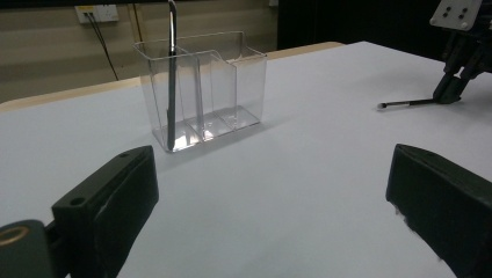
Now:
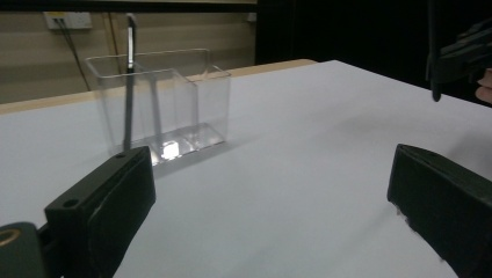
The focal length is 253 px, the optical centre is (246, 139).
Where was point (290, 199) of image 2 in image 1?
[329, 177]
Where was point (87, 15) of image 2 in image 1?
[114, 8]
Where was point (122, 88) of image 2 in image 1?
[166, 71]
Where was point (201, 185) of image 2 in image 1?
[241, 164]
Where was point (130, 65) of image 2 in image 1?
[172, 49]
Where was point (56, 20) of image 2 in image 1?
[86, 14]
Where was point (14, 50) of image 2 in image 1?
[50, 45]
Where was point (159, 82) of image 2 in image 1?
[202, 64]
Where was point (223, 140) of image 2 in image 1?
[258, 121]
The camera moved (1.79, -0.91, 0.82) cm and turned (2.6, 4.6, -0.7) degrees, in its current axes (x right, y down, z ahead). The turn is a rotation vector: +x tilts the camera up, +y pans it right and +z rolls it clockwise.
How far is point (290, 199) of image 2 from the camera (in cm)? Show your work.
Same point in image 1: (329, 177)
Lens distortion: small
With the camera's turn undone = (329, 177) rotated by (-2.6, -4.6, 0.7) degrees = (307, 189)
Parallax in x = 307 − 290 = 17 px
Pixels from centre = 307 − 246 = 61 px
Depth = (focal length × move right − pixels from centre × move ahead) ÷ parallax = (253 × 1.79 − 61 × 0.82) ÷ 17 = (452.87 − 50.02) ÷ 17 = 402.85 ÷ 17 = 23.7 cm
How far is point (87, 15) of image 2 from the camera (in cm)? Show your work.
Same point in image 1: (114, 8)
Lens distortion: small
With the camera's turn undone = (114, 8) rotated by (-2.6, -4.6, 0.7) degrees = (92, 15)
Parallax in x = 92 − 87 = 5 px, too small to triangulate
Depth by eye ≈ 119.0 cm
